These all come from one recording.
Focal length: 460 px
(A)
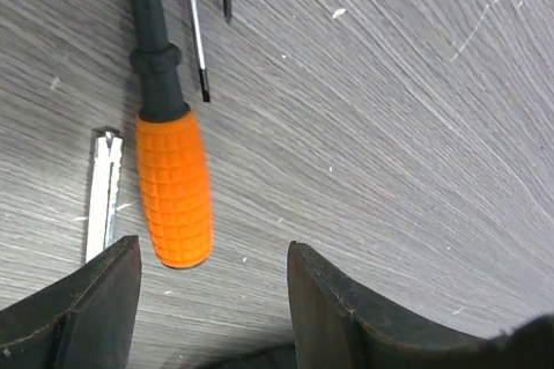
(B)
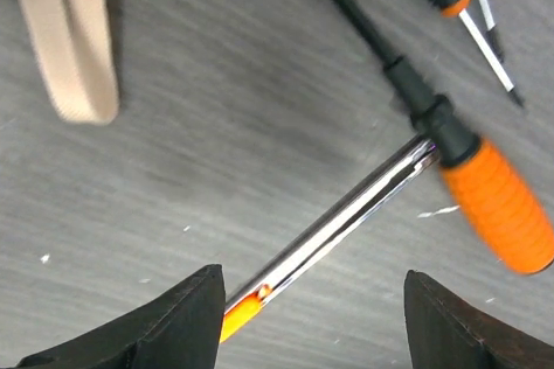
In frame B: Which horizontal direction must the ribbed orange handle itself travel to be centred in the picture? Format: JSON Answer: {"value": "left"}
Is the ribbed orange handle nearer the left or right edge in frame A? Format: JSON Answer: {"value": "left"}
